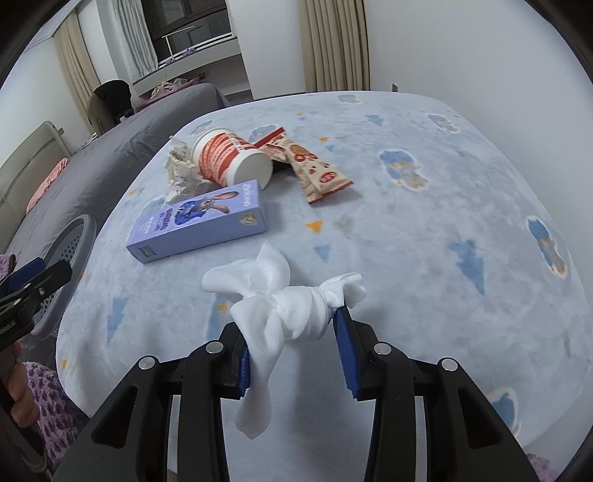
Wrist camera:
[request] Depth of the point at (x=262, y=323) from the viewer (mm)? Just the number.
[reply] 99
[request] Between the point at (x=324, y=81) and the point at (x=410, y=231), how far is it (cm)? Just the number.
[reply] 191.2
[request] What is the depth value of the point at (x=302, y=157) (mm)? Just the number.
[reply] 216
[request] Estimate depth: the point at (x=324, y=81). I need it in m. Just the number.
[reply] 1.481
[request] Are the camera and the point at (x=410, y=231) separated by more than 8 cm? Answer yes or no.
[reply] Yes.
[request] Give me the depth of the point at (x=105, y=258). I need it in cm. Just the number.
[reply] 23.3
